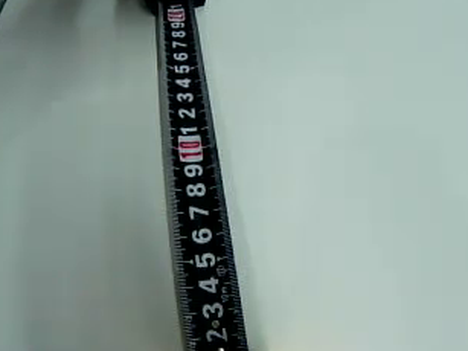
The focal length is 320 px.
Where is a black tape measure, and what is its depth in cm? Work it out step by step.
Position in the image: (208, 286)
Edges: (167, 200), (223, 191)
Size in pixels = sqrt((223 - 167)^2 + (200 - 191)^2) = 57 px
True size: about 2.3 cm
Depth = focal length * true size / size in pixels = 320 * 2.3 / 57 = 12.9 cm
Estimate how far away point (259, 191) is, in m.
0.146
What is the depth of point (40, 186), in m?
0.155
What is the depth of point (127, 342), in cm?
13.0
